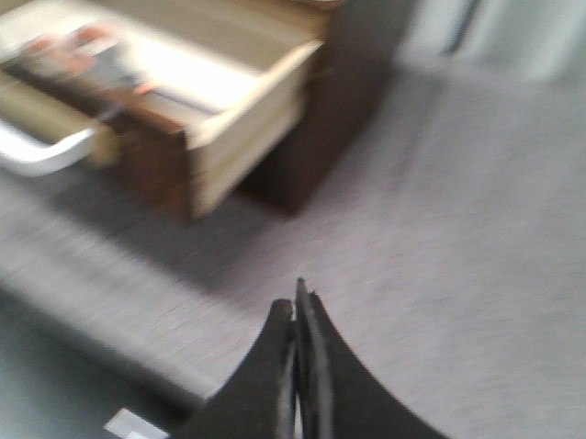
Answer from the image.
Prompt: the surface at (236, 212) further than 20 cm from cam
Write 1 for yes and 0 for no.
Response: 1

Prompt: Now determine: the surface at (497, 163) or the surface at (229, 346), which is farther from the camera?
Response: the surface at (497, 163)

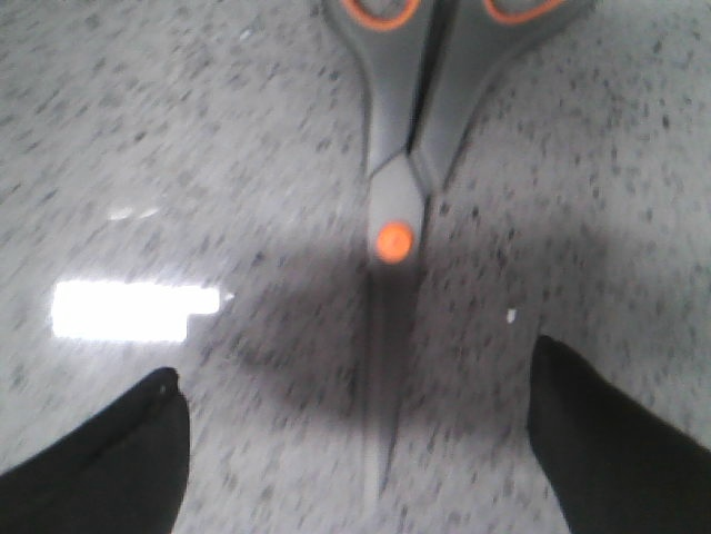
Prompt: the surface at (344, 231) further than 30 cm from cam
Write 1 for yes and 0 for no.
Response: 0

